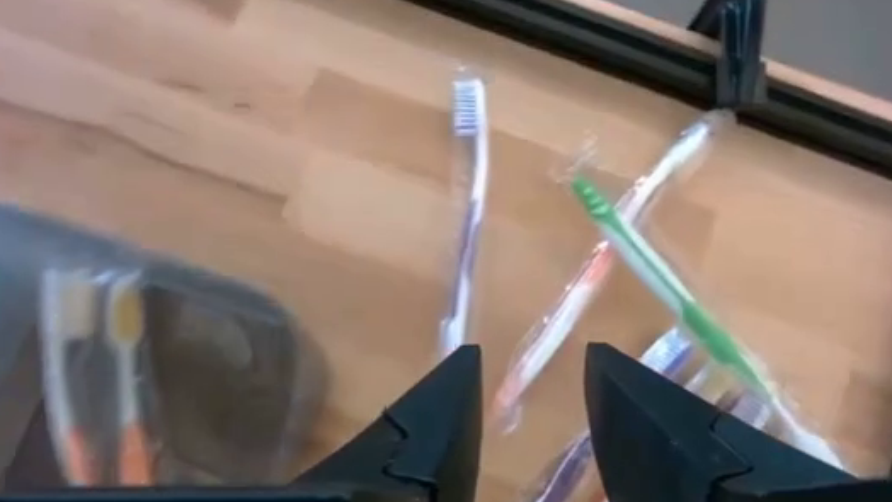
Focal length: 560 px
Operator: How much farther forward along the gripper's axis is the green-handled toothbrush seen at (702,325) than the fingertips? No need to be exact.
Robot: 15 centimeters.
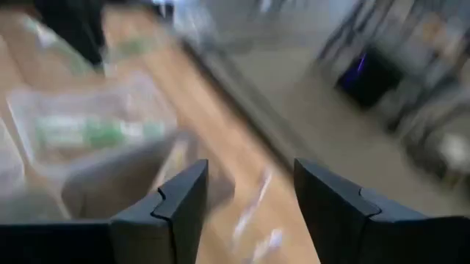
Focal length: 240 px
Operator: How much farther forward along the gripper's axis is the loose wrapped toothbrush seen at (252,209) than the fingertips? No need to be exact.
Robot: 26 centimeters.
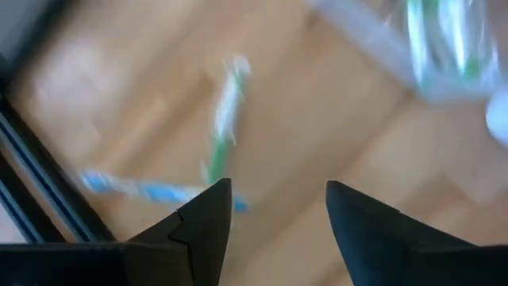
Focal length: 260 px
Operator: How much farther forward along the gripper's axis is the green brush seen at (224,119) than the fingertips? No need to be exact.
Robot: 15 centimeters.
